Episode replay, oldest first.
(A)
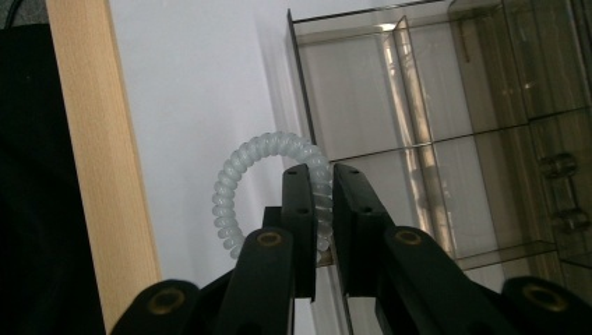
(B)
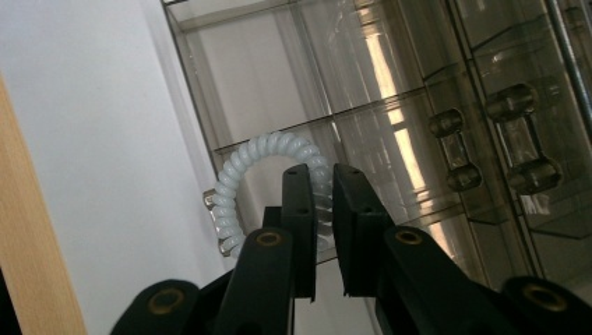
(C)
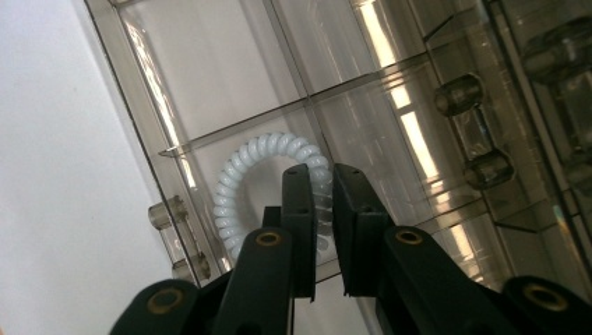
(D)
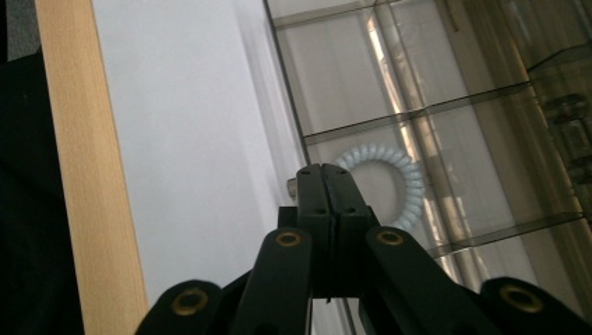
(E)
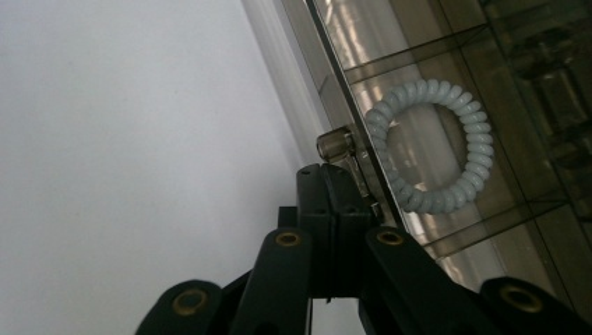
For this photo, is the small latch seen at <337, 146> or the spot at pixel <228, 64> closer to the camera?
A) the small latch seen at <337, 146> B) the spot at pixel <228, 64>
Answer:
A
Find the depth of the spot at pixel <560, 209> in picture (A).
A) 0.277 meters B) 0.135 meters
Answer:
B
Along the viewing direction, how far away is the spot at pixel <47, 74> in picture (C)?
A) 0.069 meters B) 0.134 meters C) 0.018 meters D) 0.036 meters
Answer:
B
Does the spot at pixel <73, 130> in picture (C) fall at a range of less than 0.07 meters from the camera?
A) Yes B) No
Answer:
B
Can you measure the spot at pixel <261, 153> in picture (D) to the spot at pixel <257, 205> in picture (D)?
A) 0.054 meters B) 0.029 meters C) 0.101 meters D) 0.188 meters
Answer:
B
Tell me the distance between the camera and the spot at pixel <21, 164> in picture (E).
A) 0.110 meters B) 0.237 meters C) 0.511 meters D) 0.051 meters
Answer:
A
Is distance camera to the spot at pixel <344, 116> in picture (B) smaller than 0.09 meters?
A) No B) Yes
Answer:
A
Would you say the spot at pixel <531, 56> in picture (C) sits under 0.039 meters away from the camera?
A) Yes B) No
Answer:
B
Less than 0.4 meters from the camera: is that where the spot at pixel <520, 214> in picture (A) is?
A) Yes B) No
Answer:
A
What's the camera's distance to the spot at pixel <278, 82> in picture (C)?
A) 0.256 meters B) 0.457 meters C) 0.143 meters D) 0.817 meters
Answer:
C
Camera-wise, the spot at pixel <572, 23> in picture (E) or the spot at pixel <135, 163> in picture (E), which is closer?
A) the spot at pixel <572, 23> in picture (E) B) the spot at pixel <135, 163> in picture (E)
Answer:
A
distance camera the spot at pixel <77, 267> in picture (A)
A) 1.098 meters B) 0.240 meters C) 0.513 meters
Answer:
B
